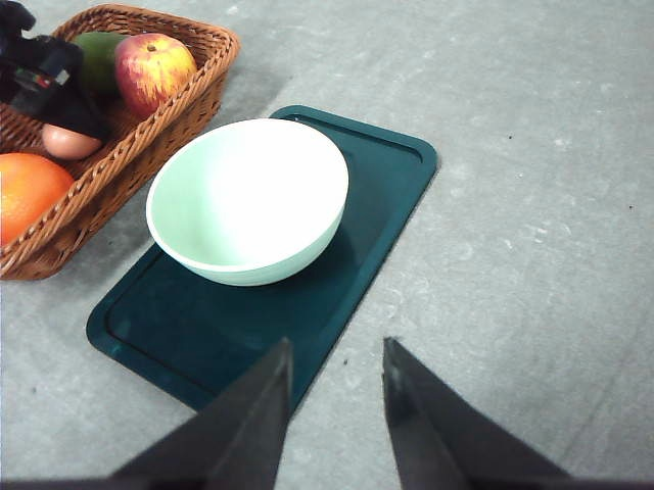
Please determine how far apart point (43, 118) and point (412, 446) are. In m, please.
around 0.384 metres
Estimate how far from the lens point (43, 118) is. In m, please.
around 0.358 metres
Estimate the camera's range to point (170, 322). In m, please.
around 0.321 metres
Compared with point (198, 351), is point (374, 120) closer to the camera? Yes or no?
no
Along the viewing direction, how far away is point (328, 126) in m?
around 0.419 metres
How far does point (46, 52) lie from the point of view of this shot in m?
around 0.330 metres
Point (412, 446) — depth in m?
around 0.092 metres
How much is the distance from point (374, 120) to point (198, 351) in m?
around 0.252 metres
